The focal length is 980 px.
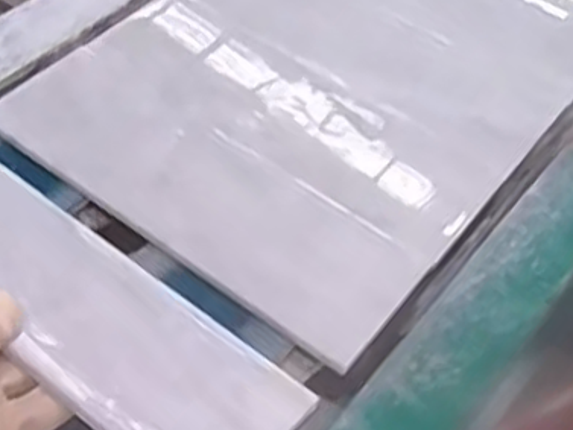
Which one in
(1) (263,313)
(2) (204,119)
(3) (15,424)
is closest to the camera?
(3) (15,424)

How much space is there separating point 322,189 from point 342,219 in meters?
0.028

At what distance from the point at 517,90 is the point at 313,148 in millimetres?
173

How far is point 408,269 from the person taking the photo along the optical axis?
24.27 inches

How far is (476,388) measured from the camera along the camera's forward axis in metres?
0.622

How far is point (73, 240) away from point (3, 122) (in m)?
0.122

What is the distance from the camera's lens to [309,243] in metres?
0.620

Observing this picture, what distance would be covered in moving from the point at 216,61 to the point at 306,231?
178 mm

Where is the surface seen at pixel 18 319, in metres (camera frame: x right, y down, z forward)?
(-0.145, 0.057, 0.523)

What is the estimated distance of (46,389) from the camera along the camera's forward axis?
1.698 ft

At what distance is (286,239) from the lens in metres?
0.621

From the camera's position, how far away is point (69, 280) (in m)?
0.562

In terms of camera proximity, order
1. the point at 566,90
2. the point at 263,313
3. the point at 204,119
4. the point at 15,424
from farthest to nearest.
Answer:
the point at 566,90
the point at 204,119
the point at 263,313
the point at 15,424

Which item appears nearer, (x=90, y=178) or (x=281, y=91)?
(x=90, y=178)

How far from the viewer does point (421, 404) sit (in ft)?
1.961

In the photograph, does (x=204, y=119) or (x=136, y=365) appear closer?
(x=136, y=365)

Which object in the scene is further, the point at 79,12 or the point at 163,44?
the point at 79,12

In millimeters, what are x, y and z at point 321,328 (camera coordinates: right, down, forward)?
(20, 68, 588)

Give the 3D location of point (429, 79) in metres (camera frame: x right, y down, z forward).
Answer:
(0.108, -0.103, 0.748)

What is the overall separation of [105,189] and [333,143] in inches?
6.39

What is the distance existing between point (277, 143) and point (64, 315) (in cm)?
20.3

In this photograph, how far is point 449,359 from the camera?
61.7 cm

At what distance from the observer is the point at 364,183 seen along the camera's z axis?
65.8cm
